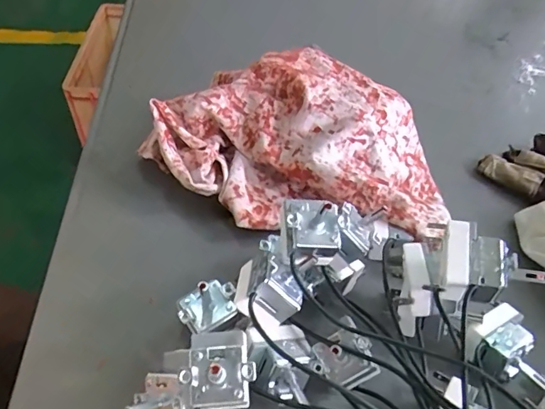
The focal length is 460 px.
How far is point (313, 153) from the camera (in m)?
0.322
